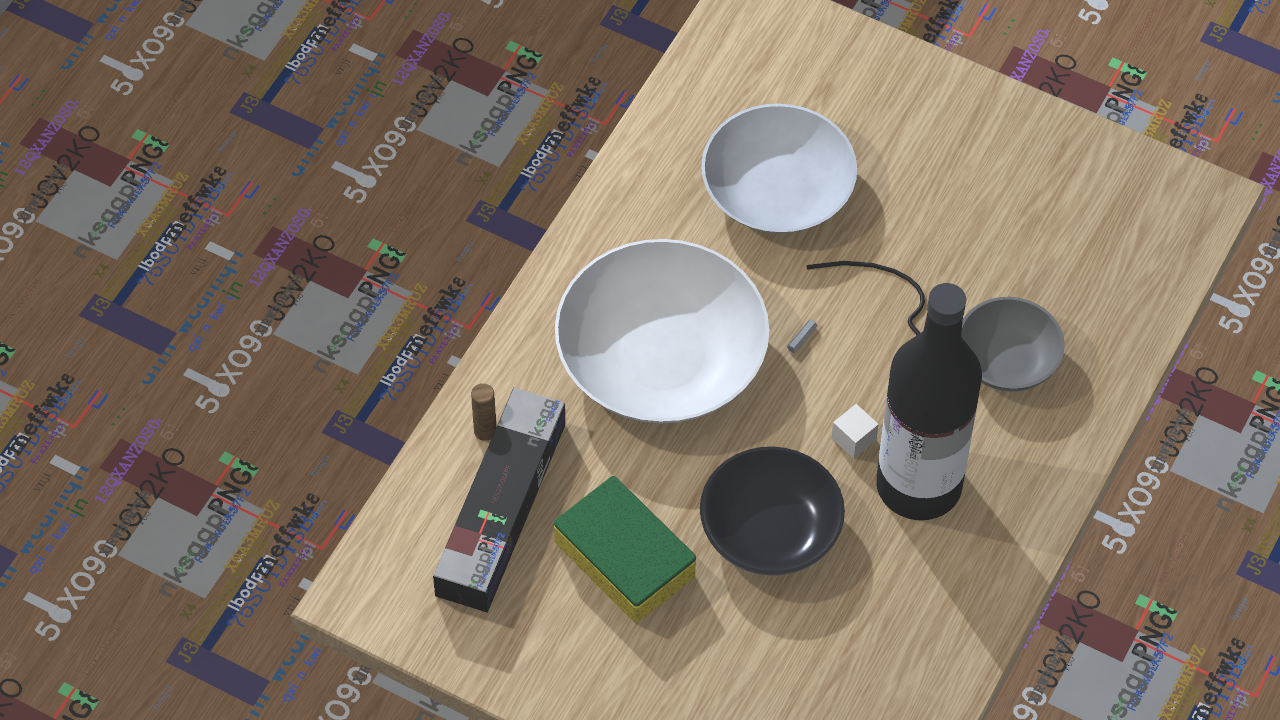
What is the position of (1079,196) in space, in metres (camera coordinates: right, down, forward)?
(0.406, -0.151, 3.112)

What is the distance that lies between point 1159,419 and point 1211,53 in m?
0.540

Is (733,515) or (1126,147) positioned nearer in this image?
(733,515)

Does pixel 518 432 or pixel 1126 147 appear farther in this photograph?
pixel 1126 147

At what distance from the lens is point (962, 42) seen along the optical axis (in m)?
4.216

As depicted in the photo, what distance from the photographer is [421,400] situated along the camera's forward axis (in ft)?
12.938

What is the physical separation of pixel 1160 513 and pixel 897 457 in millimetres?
1079

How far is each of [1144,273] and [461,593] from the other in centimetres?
69.9

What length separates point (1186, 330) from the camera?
9.964 feet

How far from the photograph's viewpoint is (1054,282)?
3.063m

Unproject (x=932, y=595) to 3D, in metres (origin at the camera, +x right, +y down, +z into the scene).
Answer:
(0.251, 0.202, 2.897)

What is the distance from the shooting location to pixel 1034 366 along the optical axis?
301.2cm

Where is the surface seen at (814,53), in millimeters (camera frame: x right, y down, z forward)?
(165, -290, 3196)

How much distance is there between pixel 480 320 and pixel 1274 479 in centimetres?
94.6

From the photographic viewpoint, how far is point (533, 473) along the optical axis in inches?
114.68

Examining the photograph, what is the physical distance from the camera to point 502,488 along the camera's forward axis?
2.905m

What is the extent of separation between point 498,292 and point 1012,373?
44.65 inches

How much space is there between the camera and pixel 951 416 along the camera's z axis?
2.786 metres

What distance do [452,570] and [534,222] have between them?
4.130ft

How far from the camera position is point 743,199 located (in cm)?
310.4
